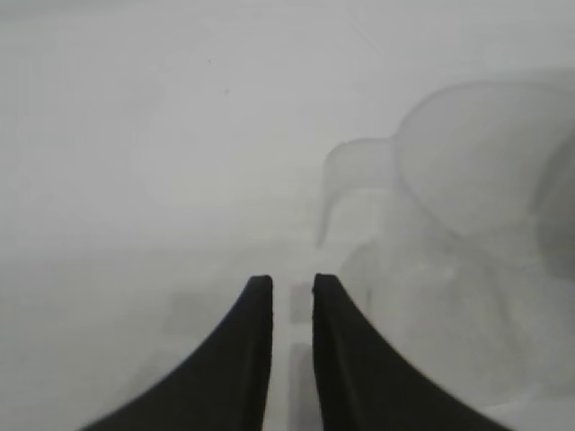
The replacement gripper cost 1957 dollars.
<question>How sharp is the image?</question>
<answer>It is blurry and hazy, with low contrast.</answer>
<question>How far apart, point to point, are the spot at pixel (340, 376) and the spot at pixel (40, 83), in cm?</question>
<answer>~26.5 cm</answer>
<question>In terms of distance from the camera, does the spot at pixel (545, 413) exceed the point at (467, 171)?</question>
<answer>No</answer>
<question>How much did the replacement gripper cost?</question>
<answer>1957 dollars</answer>
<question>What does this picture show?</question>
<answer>It shows a hazy close-up of pale, rounded, cup-like shapes on the right, with two dark pointed gripper fingers at the bottom.</answer>
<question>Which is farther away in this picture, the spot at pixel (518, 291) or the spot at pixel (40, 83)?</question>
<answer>The spot at pixel (40, 83)</answer>
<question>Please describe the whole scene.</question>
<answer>Most of the view is a plain whitish-grey surface or background. Pale rounded shapes, one with a curved handle-like part, fill the right side. Two dark, blurred gripper fingers point up from the bottom edge.</answer>
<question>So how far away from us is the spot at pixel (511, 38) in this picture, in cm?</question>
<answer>~32.5 cm</answer>
